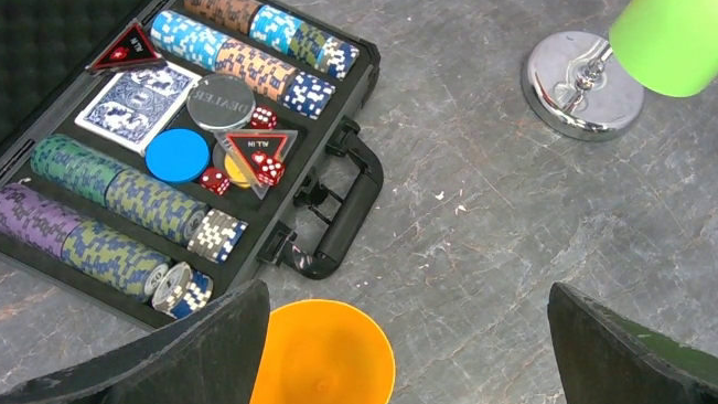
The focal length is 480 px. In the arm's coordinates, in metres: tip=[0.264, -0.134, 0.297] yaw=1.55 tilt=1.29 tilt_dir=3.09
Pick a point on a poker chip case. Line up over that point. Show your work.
Poker chip case: pixel (36, 22)
Where the gripper would land: (383, 359)
Error right in the image ≈ -0.289 m
Error up in the image ≈ 0.274 m
Image right, in the arm's axes = (cos(yaw), sin(yaw)) = (cos(1.55), sin(1.55)) = (0.021, 1.000)
Image up, in the arm's axes = (-sin(yaw), cos(yaw)) = (-1.000, 0.021)
Move = error right × image right + error up × image up = -0.289 × (0.021, 1.000) + 0.274 × (-1.000, 0.021) = (-0.280, -0.283) m
Goal = tip + move = (0.264, -0.134) + (-0.280, -0.283) = (-0.016, -0.417) m
Distance to move = √((-0.280)² + (-0.283)²) = 0.398 m
Lined up to begin with (within 0.02 m)? 0.398 ≥ 0.02, so no
